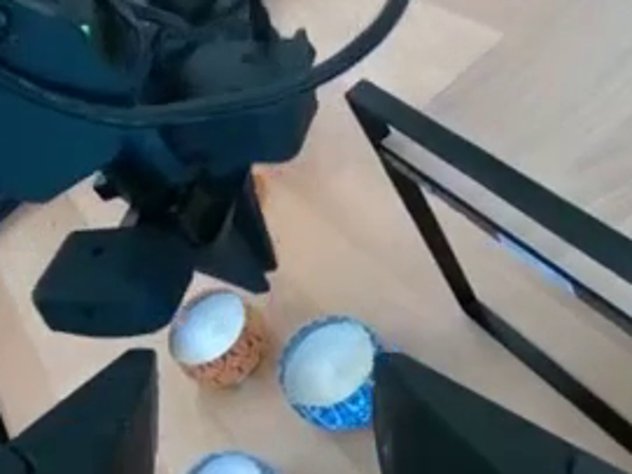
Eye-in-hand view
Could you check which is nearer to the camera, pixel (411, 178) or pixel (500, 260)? pixel (411, 178)
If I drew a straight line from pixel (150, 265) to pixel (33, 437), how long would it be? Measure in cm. 23.4
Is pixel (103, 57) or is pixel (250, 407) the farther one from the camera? pixel (250, 407)
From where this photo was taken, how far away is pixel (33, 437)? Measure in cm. 7.2
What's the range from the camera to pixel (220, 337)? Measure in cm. 46.9
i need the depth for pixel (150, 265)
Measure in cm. 30.3
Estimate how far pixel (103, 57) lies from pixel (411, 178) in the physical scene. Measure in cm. 15.7
